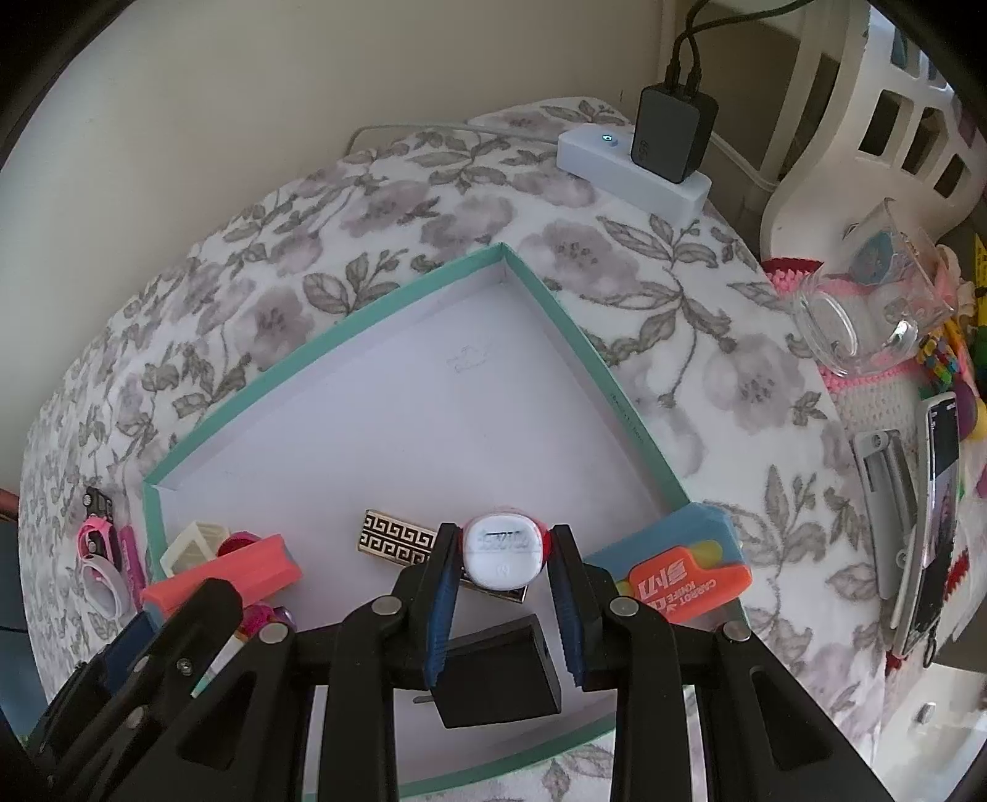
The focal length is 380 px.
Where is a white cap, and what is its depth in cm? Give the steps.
Position in the image: (501, 544)
Endpoints: (462, 551), (543, 551)
Span in the image = 543 − 462 = 81 px
Physical span ≈ 2.0 cm
Depth = focal length × physical span / span in the image = 380 × 2.0 / 81 = 9.4 cm
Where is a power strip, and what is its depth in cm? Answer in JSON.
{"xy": [594, 152], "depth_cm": 21.1}
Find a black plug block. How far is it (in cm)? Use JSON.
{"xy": [673, 140], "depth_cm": 16.3}
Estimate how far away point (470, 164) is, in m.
0.26
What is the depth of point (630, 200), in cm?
22.6
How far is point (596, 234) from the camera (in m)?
0.22
